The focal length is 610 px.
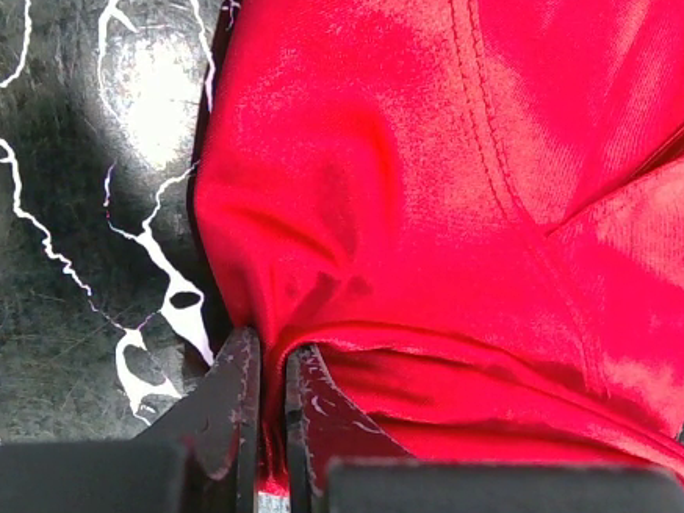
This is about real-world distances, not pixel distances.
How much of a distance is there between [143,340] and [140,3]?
7.6 cm

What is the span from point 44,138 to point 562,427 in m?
0.173

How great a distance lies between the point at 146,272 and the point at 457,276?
8.7 cm

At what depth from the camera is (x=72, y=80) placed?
0.118m

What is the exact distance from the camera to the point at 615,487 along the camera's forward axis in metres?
0.035

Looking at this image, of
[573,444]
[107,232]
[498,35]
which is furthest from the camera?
[573,444]

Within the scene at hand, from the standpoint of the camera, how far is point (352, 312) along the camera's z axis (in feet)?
0.531

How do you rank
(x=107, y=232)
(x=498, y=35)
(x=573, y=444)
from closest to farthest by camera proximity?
(x=107, y=232) → (x=498, y=35) → (x=573, y=444)

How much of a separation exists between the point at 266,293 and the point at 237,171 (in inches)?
1.13

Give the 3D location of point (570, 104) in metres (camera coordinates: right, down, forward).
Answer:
(0.064, -0.043, 0.178)

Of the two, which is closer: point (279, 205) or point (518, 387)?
point (279, 205)

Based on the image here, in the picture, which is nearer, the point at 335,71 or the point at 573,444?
the point at 335,71

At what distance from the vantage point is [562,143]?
181mm

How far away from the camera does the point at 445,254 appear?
17.3cm

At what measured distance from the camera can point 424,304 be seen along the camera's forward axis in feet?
0.570

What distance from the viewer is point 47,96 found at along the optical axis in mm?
117

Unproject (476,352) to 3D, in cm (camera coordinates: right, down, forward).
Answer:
(3.9, 2.8, 18.2)

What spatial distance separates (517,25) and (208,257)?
9.9 centimetres

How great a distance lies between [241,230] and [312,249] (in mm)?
19

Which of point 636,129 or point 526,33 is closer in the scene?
point 526,33

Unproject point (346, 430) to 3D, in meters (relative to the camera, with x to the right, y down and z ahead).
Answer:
(0.001, 0.025, 0.086)

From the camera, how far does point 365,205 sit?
0.154 metres

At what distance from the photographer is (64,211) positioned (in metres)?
0.126
